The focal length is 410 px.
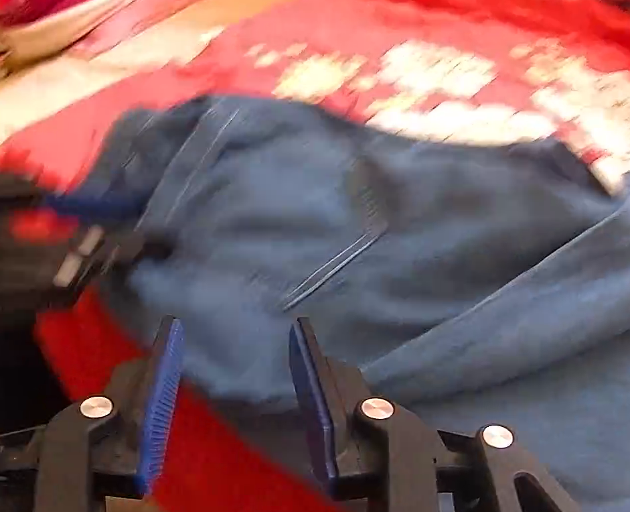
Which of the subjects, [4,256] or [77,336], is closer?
[4,256]

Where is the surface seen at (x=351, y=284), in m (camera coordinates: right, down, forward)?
(0.013, 0.010, 0.147)

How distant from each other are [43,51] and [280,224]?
680 mm

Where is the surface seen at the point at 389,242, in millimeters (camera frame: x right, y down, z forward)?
(29, -5, 155)

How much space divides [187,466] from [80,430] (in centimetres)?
9.5

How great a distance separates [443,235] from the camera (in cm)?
15.4

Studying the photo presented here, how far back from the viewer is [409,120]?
29.0cm

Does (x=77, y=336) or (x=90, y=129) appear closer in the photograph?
(x=77, y=336)

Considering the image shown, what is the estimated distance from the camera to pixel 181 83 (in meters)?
0.354

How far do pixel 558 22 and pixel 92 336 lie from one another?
584 millimetres

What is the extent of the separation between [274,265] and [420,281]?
0.054 meters

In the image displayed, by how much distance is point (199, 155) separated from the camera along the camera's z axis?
177 millimetres

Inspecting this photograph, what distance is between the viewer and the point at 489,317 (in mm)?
131

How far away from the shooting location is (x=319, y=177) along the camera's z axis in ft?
0.578

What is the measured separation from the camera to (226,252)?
0.511 ft

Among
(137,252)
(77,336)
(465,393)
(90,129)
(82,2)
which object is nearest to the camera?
(465,393)

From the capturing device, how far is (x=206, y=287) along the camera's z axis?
14.7 centimetres

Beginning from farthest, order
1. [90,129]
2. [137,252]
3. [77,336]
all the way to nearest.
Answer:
[90,129] > [77,336] > [137,252]

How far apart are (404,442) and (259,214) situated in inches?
4.36

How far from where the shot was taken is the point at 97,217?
0.547 feet

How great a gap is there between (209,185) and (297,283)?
6.1 cm

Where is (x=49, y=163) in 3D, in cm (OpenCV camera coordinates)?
(-21.1, -7.4, 27.4)
